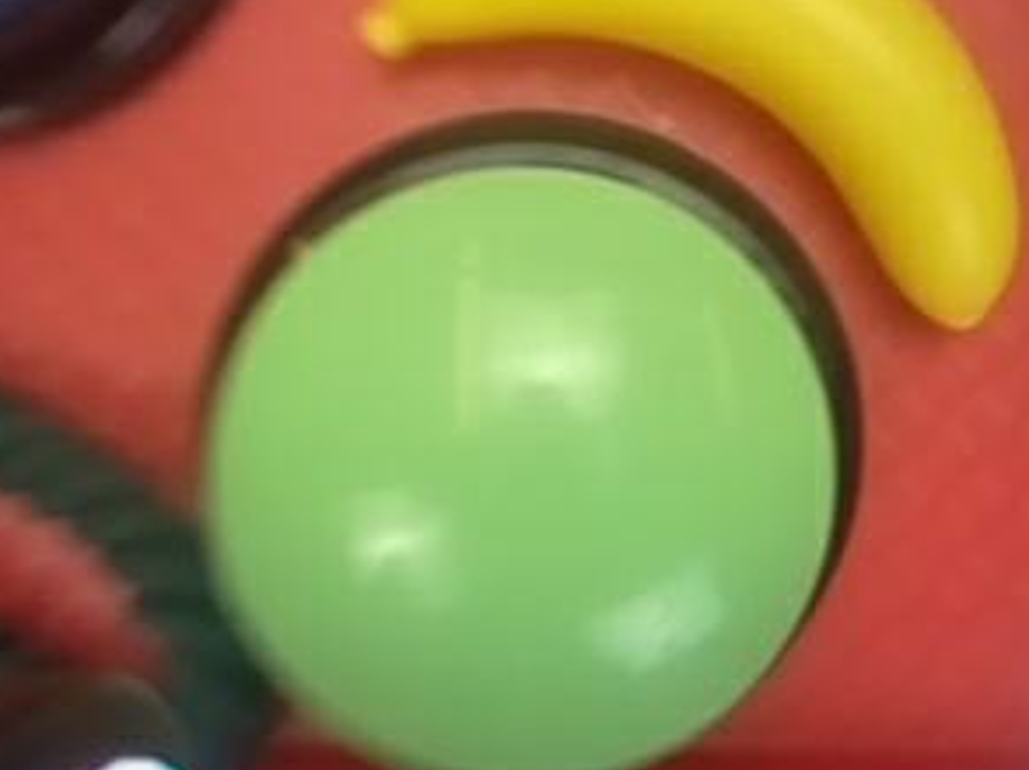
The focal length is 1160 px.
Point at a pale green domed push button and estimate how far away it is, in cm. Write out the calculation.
Position in the image: (537, 435)
Opposite edges: (341, 738), (714, 179)
Apparent span = √((714 - 341)² + (738 - 179)²) = 672 px
True span ≈ 7.8 cm
Depth = focal length · true span / apparent span = 1160 · 7.8 / 672 = 13.5 cm
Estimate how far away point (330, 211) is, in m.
0.137
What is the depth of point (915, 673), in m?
0.167
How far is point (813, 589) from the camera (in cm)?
13.6
